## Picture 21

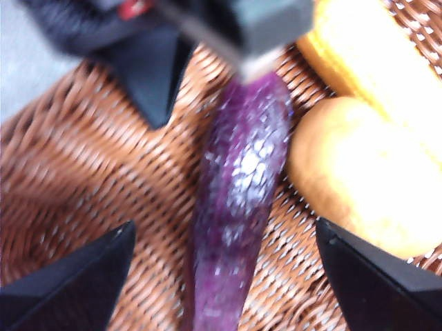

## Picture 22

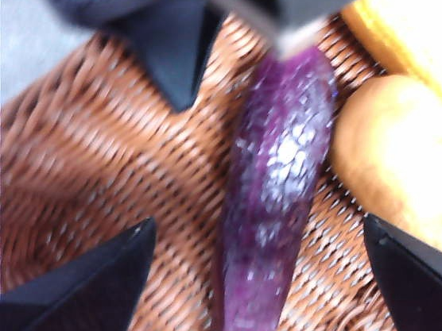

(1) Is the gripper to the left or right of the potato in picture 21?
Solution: Left
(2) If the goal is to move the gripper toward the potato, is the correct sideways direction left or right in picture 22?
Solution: Right
